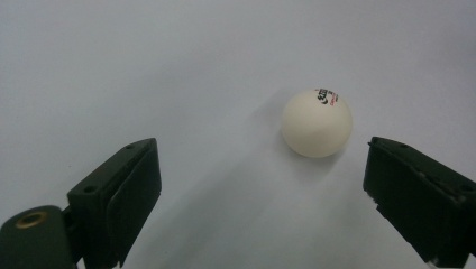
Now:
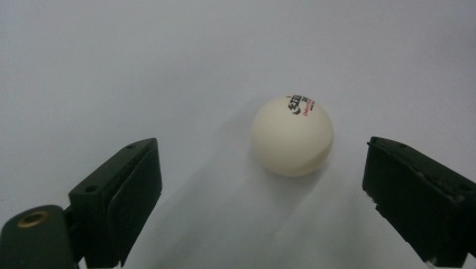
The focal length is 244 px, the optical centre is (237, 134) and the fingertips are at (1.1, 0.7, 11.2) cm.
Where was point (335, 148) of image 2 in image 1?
[351, 137]
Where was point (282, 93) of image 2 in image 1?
[307, 87]
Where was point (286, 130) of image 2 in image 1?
[316, 117]
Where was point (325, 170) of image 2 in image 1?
[340, 156]
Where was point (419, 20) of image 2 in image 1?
[425, 28]
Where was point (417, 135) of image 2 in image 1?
[422, 130]
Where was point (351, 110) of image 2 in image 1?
[364, 106]
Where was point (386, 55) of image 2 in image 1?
[395, 59]
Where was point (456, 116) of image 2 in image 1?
[456, 116]
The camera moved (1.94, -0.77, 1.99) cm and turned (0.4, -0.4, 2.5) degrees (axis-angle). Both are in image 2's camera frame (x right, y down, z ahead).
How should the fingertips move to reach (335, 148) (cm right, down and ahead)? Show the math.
Match in image 1: (351, 137)
Lens distortion: small, but the shift is too small to rely on once the turn is undone
Estimated depth ≈ 14.1 cm
Right of the camera = (x - centre x) · depth / focal length = (335 - 237) · 14.1 / 244 = 5.7 cm
Down from the camera = (y - centre y) · depth / focal length = (148 - 134) · 14.1 / 244 = 0.8 cm
From the fingertips = (right, down, depth) - fingertips = (5.7, 0.8, 14.1) - (1.1, 0.7, 11.2) = (4.6, 0.1, 2.9) cm
Between the fingers? no
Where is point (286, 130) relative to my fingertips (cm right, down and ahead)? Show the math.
Match in image 1: (316, 117)
Lens distortion: small
With the camera's turn undone = (316, 117) rotated by (-0.4, 0.4, -2.5) degrees = (317, 115)
Disparity in x = 317 - 286 = 31 px
Pixels from centre = 317 - 237 = 80 px
Depth = (focal length · move right - pixels from centre · move ahead) / disparity = (244 · 1.94 - 80 · 1.99) / 31 = (473.36 - 159.2) / 31 = 314.16 / 31 = 10.1 cm
Right of the camera = (x - centre x) · depth / focal length = (286 - 237) · 10.1 / 244 = 2.0 cm
Down from the camera = (y - centre y) · depth / focal length = (130 - 134) · 10.1 / 244 = -0.2 cm
From the fingertips = (right, down, depth) - fingertips = (2.0, -0.2, 10.1) - (1.1, 0.7, 11.2) = (0.9, -0.9, -1.1) cm
Between the fingers? maybe
